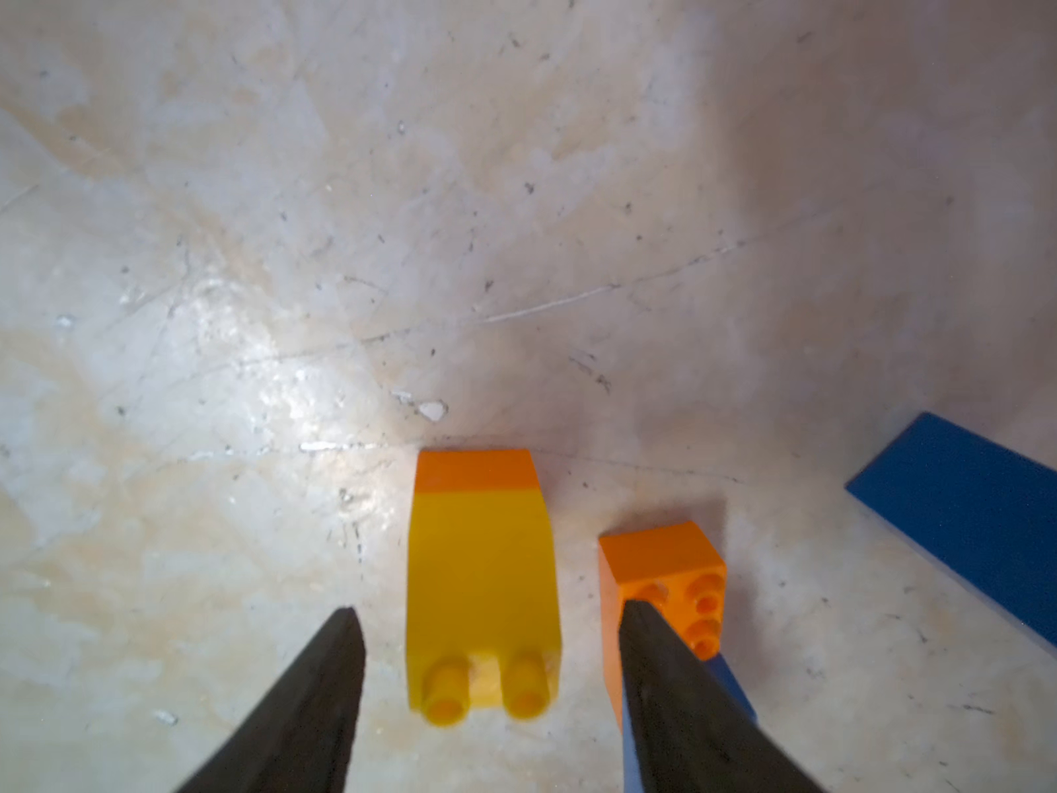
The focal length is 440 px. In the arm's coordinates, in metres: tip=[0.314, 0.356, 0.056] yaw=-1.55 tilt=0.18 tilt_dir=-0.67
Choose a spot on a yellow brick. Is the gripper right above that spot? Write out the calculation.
Yellow brick: at (481, 576)
Where the gripper would land: (490, 642)
Offset right in the image ≈ -0.002 m
Offset up in the image ≈ 0.012 m
Image right, in the arm's axes = (cos(yaw), sin(yaw)) = (cos(-1.55), sin(-1.55)) = (0.021, -1.000)
Image up, in the arm's axes = (-sin(yaw), cos(yaw)) = (1.000, 0.021)
Move = offset right × image right + offset up × image up = -0.002 × (0.021, -1.000) + 0.012 × (1.000, 0.021) = (0.012, 0.002) m
Goal = tip + move = (0.314, 0.356) + (0.012, 0.002) = (0.326, 0.358) m
Distance to move = √(0.012² + 0.002²) = 0.012 m
Lined up (within 0.02 m)? 0.012 < 0.02, so yes
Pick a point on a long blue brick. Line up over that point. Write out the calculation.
Long blue brick: at (980, 523)
Where the gripper would land: (490, 642)
Offset right in the image ≈ 0.124 m
Offset up in the image ≈ 0.012 m
Image right, in the arm's axes = (cos(yaw), sin(yaw)) = (cos(-1.55), sin(-1.55)) = (0.021, -1.000)
Image up, in the arm's axes = (-sin(yaw), cos(yaw)) = (1.000, 0.021)
Move = offset right × image right + offset up × image up = 0.124 × (0.021, -1.000) + 0.012 × (1.000, 0.021) = (0.015, -0.124) m
Goal = tip + move = (0.314, 0.356) + (0.015, -0.124) = (0.329, 0.232) m
Distance to move = √(0.015² + (-0.124)²) = 0.125 m
Lined up already (within 0.02 m)? 0.125 ≥ 0.02, so no
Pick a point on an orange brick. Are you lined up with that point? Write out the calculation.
Orange brick: at (660, 556)
Where the gripper would land: (490, 642)
Offset right in the image ≈ 0.054 m
Offset up in the image ≈ -0.007 m (as if seen from straight overhead; perspective puts the point's pixel above the landing spot)
Image right, in the arm's axes = (cos(yaw), sin(yaw)) = (cos(-1.55), sin(-1.55)) = (0.021, -1.000)
Image up, in the arm's axes = (-sin(yaw), cos(yaw)) = (1.000, 0.021)
Move = offset right × image right + offset up × image up = 0.054 × (0.021, -1.000) + (-0.007) × (1.000, 0.021) = (-0.006, -0.054) m
Goal = tip + move = (0.314, 0.356) + (-0.006, -0.054) = (0.308, 0.302) m
Distance to move = √((-0.006)² + (-0.054)²) = 0.054 m
Lined up (within 0.02 m)? 0.054 ≥ 0.02, so no
